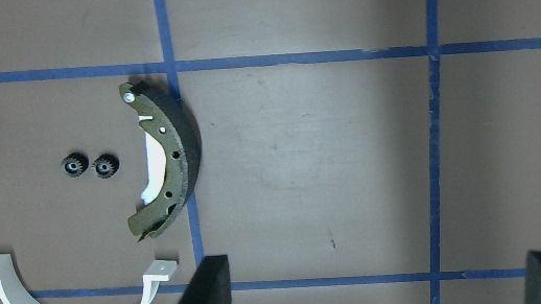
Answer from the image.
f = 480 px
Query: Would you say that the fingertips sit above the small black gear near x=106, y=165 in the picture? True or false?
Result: False.
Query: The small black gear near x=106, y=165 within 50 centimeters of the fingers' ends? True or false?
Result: True.
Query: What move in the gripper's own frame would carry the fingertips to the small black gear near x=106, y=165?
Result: Left by 23.6 centimeters, down by 4.9 centimeters, forward by 29.7 centimeters.
